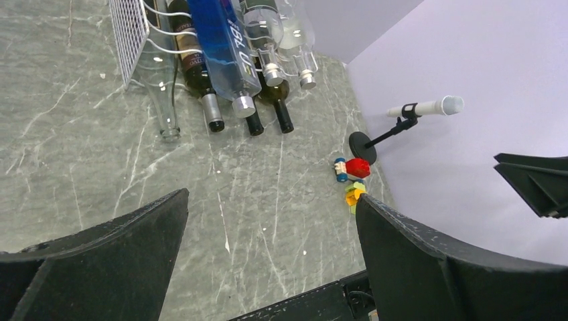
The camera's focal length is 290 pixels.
How far must you still advance to be level with the bottle at (x=220, y=30) (centimetres)? No need to be exact. Return JSON.
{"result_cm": 39}
Do you need to move left to be aligned with the silver cap at (x=243, y=103)? Return JSON.
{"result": true}
Can you tell how far the silver cap at (x=243, y=103) is from the camera (centimetres)? No need to be exact. Return JSON.
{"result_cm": 46}
What left-right shift would put the TCP in line with the bottle at (x=220, y=30) (centimetres)? No need to be exact. Return JSON. Count right as positive.
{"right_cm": -10}
